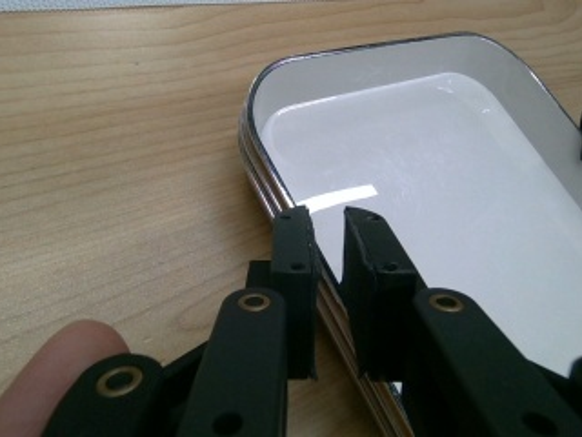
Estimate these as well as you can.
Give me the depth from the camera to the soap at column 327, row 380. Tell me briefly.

No soap in view, so I can't say.

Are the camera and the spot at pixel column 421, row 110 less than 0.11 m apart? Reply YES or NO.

NO

